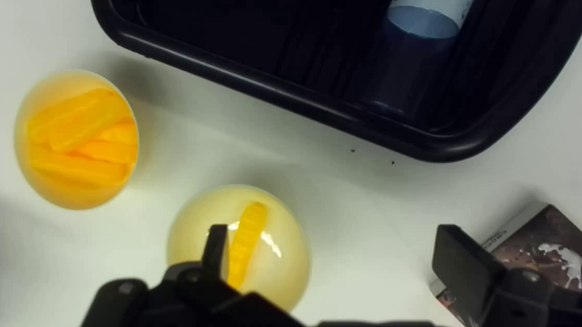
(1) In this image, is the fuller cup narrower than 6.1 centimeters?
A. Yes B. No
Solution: B.
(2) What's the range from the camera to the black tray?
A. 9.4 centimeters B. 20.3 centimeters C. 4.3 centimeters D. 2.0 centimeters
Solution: B.
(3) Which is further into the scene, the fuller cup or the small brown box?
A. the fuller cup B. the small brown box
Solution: A.
